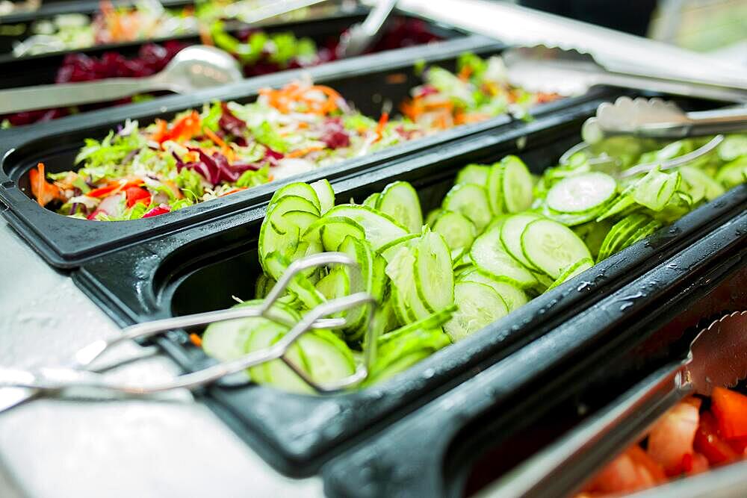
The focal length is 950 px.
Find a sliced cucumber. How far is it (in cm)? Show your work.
Pixel: (371, 223)
Edge pixels: (332, 207), (402, 237)
Apparent span = √((402 - 332)² + (237 - 207)²) = 76 px
Actual span ≈ 4.0 cm
Distance = focal length · actual span / apparent span = 950 · 4.0 / 76 = 50.0 cm
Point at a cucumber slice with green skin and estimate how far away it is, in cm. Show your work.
Pixel: (237, 333)
Edge pixels: (202, 349), (293, 313)
Apparent span = √((293 - 202)² + (349 - 313)²) = 98 px
Actual span ≈ 4.4 cm
Distance = focal length · actual span / apparent span = 950 · 4.4 / 98 = 42.7 cm
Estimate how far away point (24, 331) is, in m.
0.441
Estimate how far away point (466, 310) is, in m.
0.492
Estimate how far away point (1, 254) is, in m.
0.495
